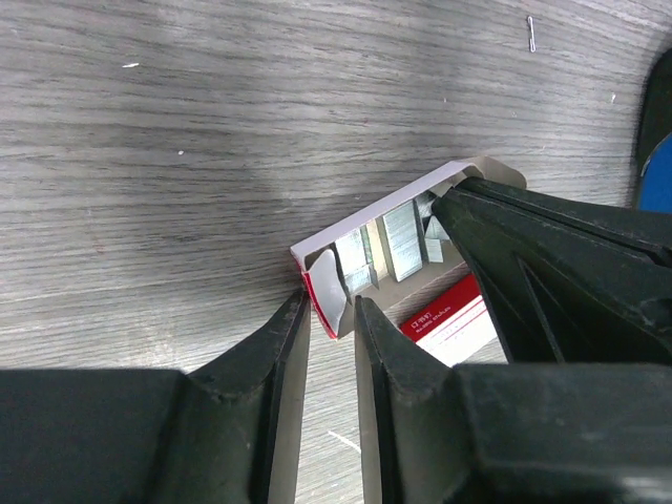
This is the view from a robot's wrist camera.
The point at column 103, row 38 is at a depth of 8.4 cm.
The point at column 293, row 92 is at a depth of 10.9 cm.
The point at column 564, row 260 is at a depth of 10.6 cm.
